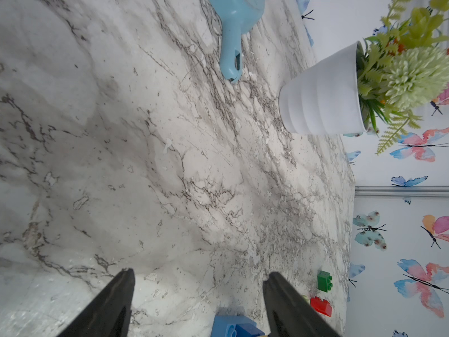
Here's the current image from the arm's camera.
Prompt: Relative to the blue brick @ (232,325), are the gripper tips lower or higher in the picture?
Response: Higher

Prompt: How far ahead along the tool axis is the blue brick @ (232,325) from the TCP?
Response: About 0.052 metres

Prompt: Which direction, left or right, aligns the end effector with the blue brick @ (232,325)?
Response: Right

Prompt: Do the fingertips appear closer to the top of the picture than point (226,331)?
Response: Yes

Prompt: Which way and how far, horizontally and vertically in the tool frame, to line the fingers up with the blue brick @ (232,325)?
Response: Right by 0.039 metres, then down by 0.149 metres

